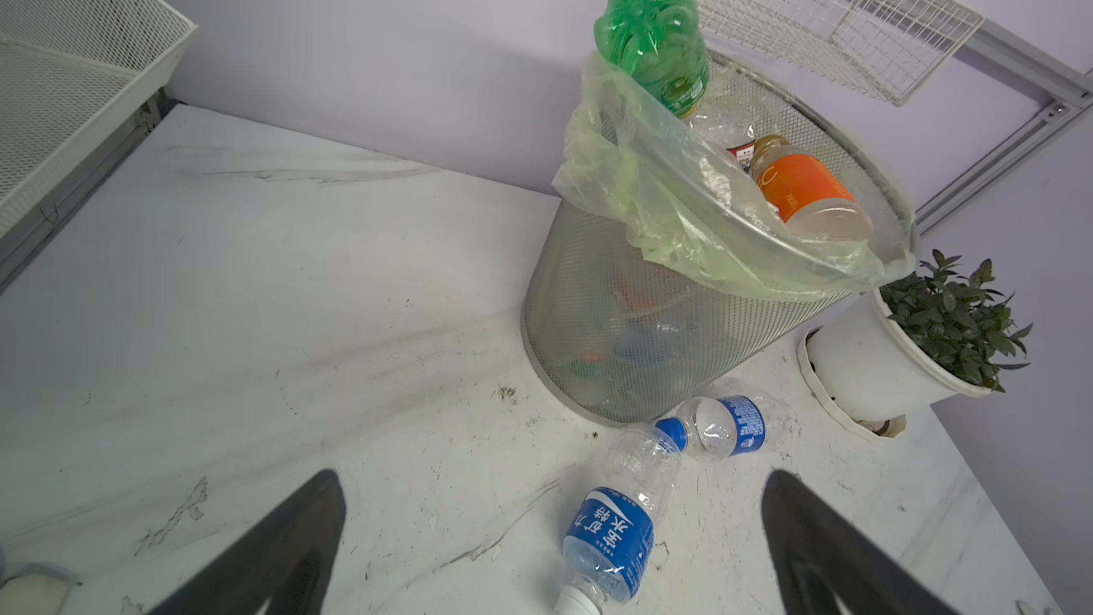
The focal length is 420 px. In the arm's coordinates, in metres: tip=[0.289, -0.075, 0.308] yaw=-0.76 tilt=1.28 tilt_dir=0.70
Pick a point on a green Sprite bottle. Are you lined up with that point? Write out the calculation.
Green Sprite bottle: pixel (647, 32)
Spot straight below the gripper: below the image
Gap right in the image ≈ 0.046 m
Gap up in the image ≈ 0.229 m
Image right, in the arm's axes = (cos(yaw), sin(yaw)) = (cos(-0.76), sin(-0.76)) = (0.725, -0.689)
Image up, in the arm's axes = (-sin(yaw), cos(yaw)) = (0.689, 0.725)
Move = gap right × image right + gap up × image up = 0.046 × (0.725, -0.689) + 0.229 × (0.689, 0.725) = (0.191, 0.134) m
Goal = tip + move = (0.289, -0.075) + (0.191, 0.134) = (0.480, 0.059) m
Length of the move = √(0.191² + 0.134²) = 0.233 m
Lined up (within 0.02 m)? 0.233 ≥ 0.02, so no
